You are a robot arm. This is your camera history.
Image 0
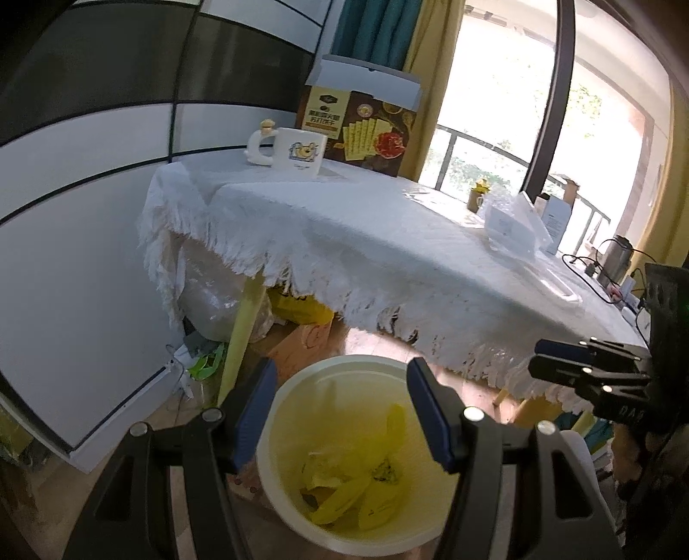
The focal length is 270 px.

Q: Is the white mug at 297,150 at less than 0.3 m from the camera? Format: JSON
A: {"value": false}
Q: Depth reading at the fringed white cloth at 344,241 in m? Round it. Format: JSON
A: {"value_m": 0.29}
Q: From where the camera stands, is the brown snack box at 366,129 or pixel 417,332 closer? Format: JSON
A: {"value": "pixel 417,332"}
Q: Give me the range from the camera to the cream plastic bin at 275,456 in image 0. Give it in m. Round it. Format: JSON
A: {"value_m": 0.21}
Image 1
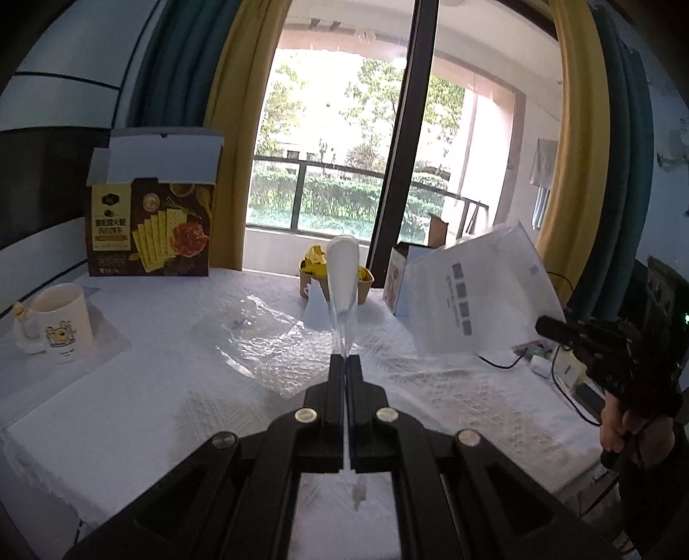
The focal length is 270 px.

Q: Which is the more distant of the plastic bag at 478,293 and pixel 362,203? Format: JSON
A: {"value": "pixel 362,203"}
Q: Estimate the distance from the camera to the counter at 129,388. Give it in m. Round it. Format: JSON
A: {"value_m": 0.23}
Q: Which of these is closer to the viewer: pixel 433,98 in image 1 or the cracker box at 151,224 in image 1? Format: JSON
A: {"value": "cracker box at 151,224 in image 1"}
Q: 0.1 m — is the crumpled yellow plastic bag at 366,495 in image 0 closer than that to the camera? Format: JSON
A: {"value": false}
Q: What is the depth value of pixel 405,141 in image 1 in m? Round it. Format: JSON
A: {"value_m": 0.70}
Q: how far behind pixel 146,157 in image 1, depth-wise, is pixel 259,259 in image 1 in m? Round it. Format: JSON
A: {"value_m": 1.78}
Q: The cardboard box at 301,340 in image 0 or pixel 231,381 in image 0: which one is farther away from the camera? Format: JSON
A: {"value": "cardboard box at 301,340 in image 0"}
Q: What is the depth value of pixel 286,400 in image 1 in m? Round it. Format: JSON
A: {"value_m": 0.29}
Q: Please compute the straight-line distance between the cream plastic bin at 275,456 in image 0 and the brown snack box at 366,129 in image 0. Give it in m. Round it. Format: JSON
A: {"value_m": 0.76}
